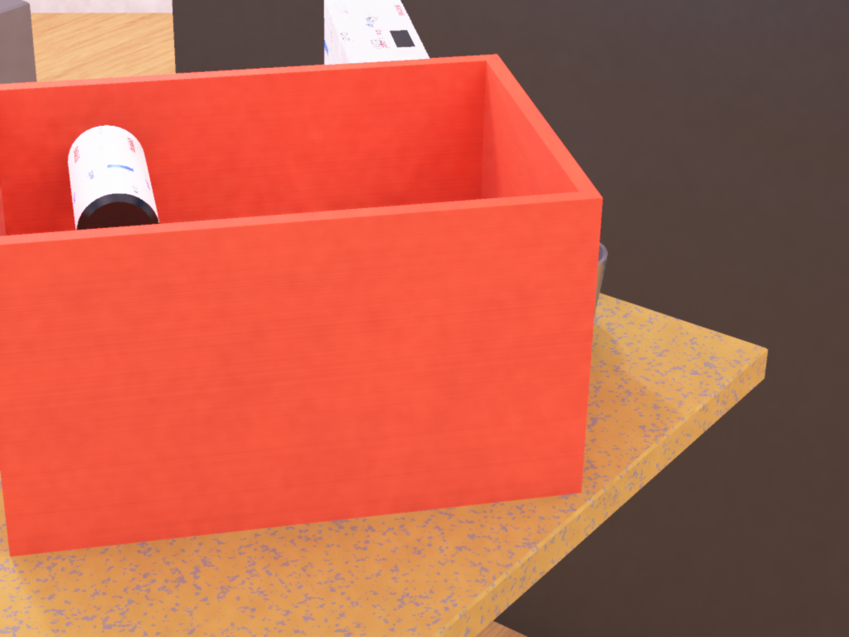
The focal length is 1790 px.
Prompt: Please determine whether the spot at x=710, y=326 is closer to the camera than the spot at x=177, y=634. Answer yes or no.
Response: No

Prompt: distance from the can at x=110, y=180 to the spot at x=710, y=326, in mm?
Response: 851

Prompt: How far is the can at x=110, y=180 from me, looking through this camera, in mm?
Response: 1156

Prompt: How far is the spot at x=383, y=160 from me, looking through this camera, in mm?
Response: 1344

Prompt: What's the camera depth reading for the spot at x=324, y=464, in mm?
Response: 1162

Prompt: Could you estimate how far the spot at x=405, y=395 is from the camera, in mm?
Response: 1151

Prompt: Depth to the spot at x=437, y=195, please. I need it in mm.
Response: 1368

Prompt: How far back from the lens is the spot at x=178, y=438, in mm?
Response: 1129

